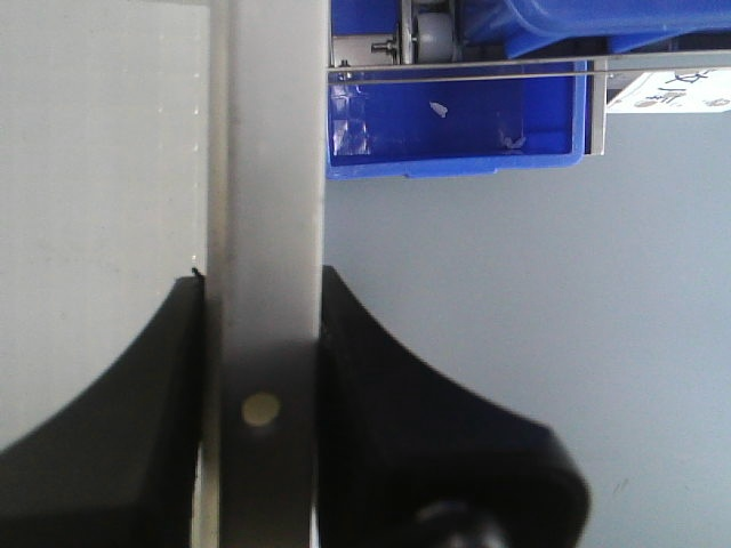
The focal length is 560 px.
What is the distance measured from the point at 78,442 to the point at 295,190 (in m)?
0.046

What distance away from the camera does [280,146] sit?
8.9 cm

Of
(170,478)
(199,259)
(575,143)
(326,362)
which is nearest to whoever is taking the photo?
(170,478)

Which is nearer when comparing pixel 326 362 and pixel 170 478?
pixel 170 478

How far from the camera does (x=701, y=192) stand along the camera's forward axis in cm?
98.4

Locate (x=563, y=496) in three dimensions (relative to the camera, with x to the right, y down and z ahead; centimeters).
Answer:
(2.0, 2.4, 5.7)

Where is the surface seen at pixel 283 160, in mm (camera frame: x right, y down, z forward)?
(-13, -15, 89)

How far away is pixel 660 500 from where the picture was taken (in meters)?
1.098

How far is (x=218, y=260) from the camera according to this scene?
0.297ft

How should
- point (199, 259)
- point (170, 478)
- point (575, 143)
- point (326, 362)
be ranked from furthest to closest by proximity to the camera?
point (575, 143) > point (199, 259) > point (326, 362) > point (170, 478)

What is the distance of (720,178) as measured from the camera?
94.0cm

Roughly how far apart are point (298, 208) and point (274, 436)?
1.44 inches

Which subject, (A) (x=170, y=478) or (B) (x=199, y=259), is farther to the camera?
(B) (x=199, y=259)

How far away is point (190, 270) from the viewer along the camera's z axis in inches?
13.57

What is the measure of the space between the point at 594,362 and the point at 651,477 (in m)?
0.317

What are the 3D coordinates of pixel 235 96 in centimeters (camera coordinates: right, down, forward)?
(-2.0, -2.4, 8.7)

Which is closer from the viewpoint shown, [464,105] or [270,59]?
[270,59]

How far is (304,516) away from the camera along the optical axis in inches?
3.67

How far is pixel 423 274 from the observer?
3.153ft

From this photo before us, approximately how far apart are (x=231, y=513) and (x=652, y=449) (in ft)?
3.733

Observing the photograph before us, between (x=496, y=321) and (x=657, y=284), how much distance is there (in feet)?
0.933

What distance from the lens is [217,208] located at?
0.091m

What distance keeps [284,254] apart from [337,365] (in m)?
0.020
